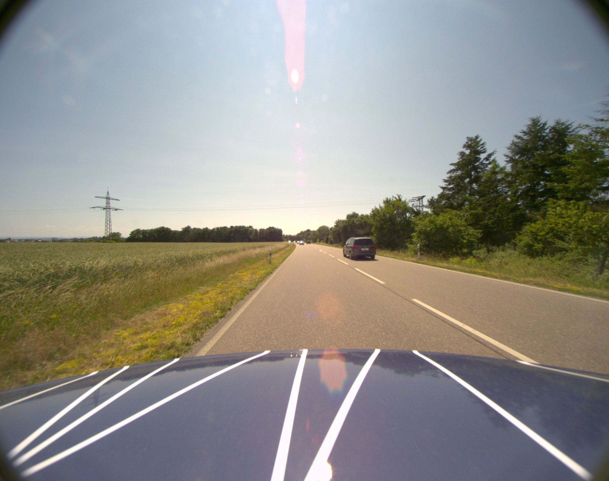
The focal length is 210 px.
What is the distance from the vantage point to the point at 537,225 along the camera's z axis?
15274 millimetres

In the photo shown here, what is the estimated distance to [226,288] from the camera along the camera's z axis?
25.3ft

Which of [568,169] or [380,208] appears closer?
[568,169]

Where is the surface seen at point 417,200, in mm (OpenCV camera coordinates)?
(21031, -7880, 40212)

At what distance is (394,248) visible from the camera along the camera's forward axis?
84.2 feet

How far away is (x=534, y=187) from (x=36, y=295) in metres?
31.2

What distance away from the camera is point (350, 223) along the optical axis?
45.3 m

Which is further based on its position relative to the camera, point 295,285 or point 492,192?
point 492,192

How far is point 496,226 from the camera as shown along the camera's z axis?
68.3 feet

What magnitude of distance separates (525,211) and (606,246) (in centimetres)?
1258

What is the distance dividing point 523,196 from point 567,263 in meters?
10.8

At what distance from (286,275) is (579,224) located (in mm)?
12119

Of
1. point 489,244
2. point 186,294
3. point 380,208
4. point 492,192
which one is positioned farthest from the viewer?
point 380,208

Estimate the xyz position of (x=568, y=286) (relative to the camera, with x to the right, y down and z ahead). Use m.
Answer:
(9.12, 1.52, 7.44)

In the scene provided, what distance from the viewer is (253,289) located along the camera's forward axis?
725cm

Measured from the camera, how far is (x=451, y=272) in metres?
10.1

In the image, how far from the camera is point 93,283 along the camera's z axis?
6.80 meters

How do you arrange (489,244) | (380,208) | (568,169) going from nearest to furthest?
1. (568,169)
2. (489,244)
3. (380,208)

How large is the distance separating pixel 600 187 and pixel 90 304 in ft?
92.2

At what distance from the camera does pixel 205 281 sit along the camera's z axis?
30.3 feet

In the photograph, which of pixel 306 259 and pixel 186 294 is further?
pixel 306 259

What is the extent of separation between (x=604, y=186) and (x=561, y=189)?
2.83 metres

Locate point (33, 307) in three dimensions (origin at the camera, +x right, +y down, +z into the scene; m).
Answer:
(-5.75, 1.37, 4.51)
